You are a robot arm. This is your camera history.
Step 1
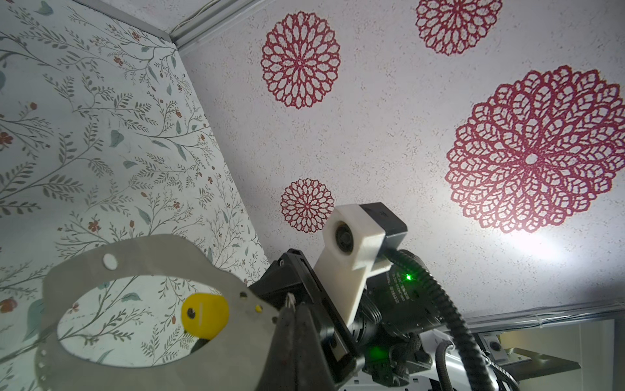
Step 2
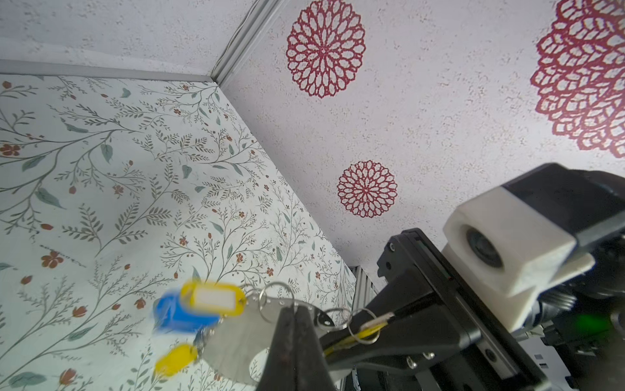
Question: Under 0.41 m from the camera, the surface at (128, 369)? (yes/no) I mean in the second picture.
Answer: Yes.

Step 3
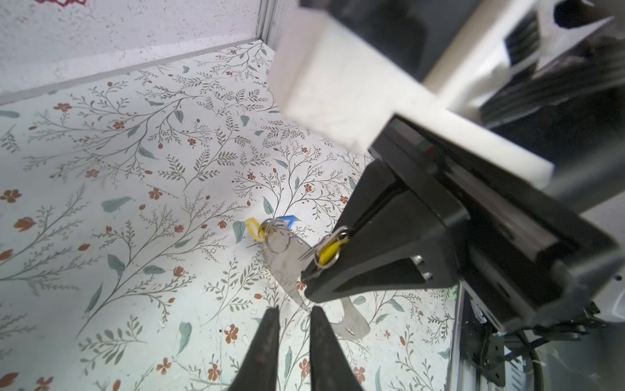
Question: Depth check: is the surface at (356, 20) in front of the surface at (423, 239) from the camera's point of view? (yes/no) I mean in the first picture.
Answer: Yes.

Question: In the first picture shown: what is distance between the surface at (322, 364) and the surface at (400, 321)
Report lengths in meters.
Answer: 0.172 m.

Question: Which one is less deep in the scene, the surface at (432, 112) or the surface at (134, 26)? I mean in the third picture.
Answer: The surface at (432, 112).

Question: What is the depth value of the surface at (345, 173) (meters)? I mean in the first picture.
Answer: 0.652 m.

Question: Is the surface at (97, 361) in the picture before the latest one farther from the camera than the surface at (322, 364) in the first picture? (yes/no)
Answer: Yes.

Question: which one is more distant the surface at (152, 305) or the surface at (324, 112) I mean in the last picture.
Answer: The surface at (152, 305).

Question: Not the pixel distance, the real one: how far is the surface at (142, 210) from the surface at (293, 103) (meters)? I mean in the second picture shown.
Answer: 0.475 m.

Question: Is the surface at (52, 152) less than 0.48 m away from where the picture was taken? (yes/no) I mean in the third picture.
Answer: Yes.

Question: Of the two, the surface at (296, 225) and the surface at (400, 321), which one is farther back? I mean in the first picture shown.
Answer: The surface at (296, 225).

